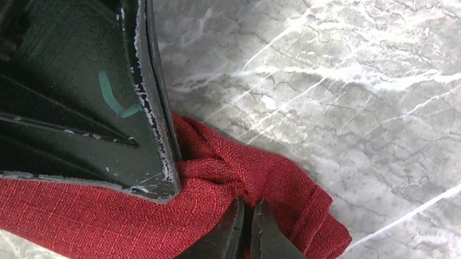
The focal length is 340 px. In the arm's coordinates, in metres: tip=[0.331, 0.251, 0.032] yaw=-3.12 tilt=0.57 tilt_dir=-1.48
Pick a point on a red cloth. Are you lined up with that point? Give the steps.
Red cloth: at (96, 226)
Going straight down, the gripper lands at: (253, 192)
Error right in the picture ≈ -0.073 m
Error up in the picture ≈ -0.013 m
Picture right, in the arm's axes = (cos(yaw), sin(yaw)) = (cos(-3.12), sin(-3.12)) = (-1.000, -0.022)
Picture up, in the arm's axes = (-sin(yaw), cos(yaw)) = (0.022, -1.000)
Move = error right * picture right + error up * picture up = -0.073 * (-1.000, -0.022) + (-0.013) * (0.022, -1.000) = (0.073, 0.015) m
New position = tip + move = (0.331, 0.251) + (0.073, 0.015) = (0.404, 0.266) m
Length of the move = sqrt(0.073^2 + 0.015^2) = 0.075 m
Lined up (within 0.02 m)? 0.075 >= 0.02, so no
